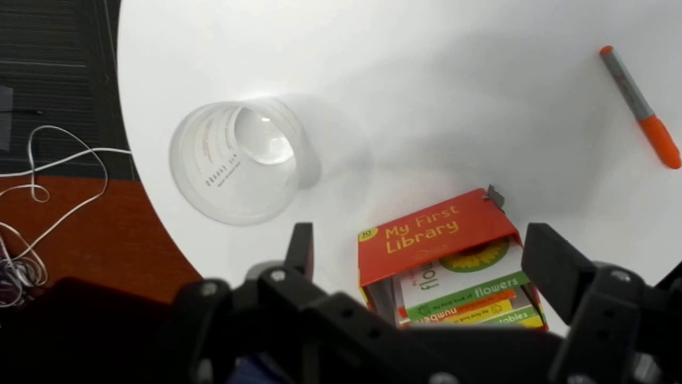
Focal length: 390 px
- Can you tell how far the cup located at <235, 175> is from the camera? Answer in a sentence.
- The camera is separated from the cup located at <235, 175> by 35.9cm.
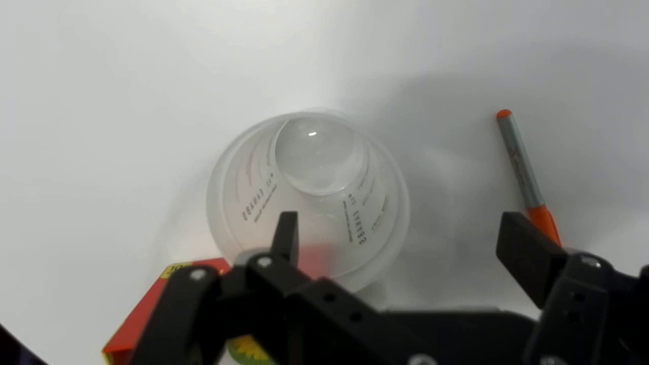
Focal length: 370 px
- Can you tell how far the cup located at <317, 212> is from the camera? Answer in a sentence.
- The camera is separated from the cup located at <317, 212> by 28.6cm.
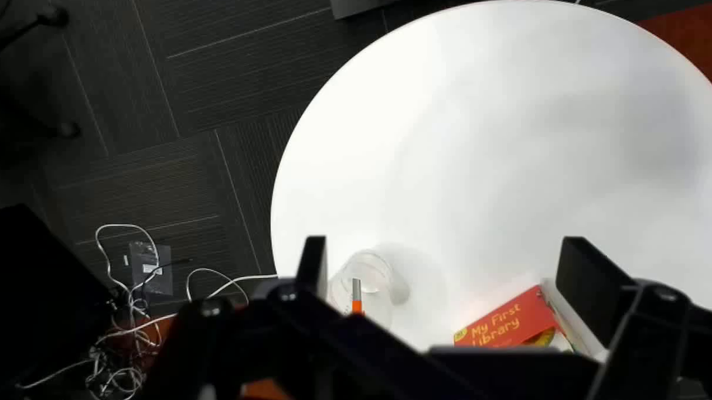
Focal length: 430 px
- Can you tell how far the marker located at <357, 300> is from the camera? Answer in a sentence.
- The camera is separated from the marker located at <357, 300> by 60.8cm.
